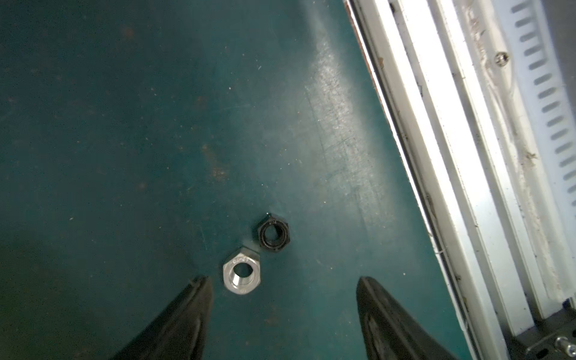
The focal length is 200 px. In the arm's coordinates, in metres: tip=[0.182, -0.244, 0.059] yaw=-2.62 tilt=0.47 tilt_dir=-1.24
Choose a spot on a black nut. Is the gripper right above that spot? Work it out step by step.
Black nut: pixel (274, 233)
Spot straight below the gripper: (279, 253)
Offset right in the picture ≈ -0.003 m
Offset up in the picture ≈ 0.011 m
Picture right, in the arm's axes = (cos(yaw), sin(yaw)) = (cos(-2.62), sin(-2.62)) = (-0.867, -0.498)
Picture up, in the arm's axes = (-sin(yaw), cos(yaw)) = (0.498, -0.867)
Move = offset right × picture right + offset up × picture up = -0.003 × (-0.867, -0.498) + 0.011 × (0.498, -0.867) = (0.008, -0.008) m
New position = tip + move = (0.182, -0.244) + (0.008, -0.008) = (0.190, -0.252) m
Distance to move = √(0.008² + (-0.008)²) = 0.011 m
Lined up (within 0.02 m)? 0.011 < 0.02, so yes
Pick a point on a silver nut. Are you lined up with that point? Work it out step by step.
Silver nut: pixel (241, 274)
Spot straight below the gripper: (279, 253)
Offset right in the picture ≈ -0.026 m
Offset up in the picture ≈ -0.015 m
Picture right, in the arm's axes = (cos(yaw), sin(yaw)) = (cos(-2.62), sin(-2.62)) = (-0.867, -0.498)
Picture up, in the arm's axes = (-sin(yaw), cos(yaw)) = (0.498, -0.867)
Move = offset right × picture right + offset up × picture up = -0.026 × (-0.867, -0.498) + (-0.015) × (0.498, -0.867) = (0.015, 0.026) m
New position = tip + move = (0.182, -0.244) + (0.015, 0.026) = (0.197, -0.218) m
Distance to move = √(0.015² + 0.026²) = 0.030 m
Lined up (within 0.02 m)? 0.030 ≥ 0.02, so no
